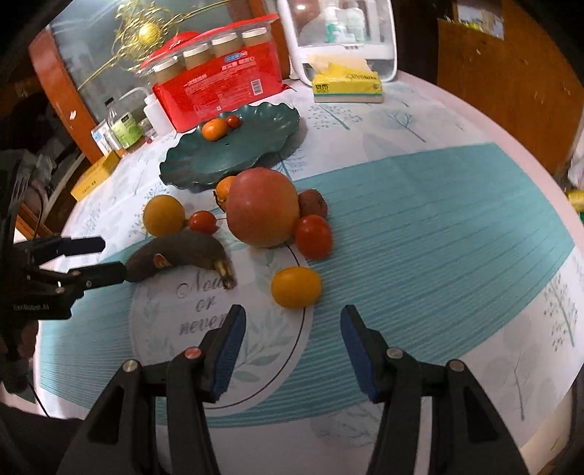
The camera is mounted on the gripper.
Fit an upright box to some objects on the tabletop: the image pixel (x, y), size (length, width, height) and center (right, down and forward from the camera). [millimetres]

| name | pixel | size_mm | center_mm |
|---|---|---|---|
| yellow orange fruit | [297, 287] | [35, 26, 28] | [5, 41, 166] |
| red apple | [262, 210] | [55, 53, 62] | [-21, -17, 191] |

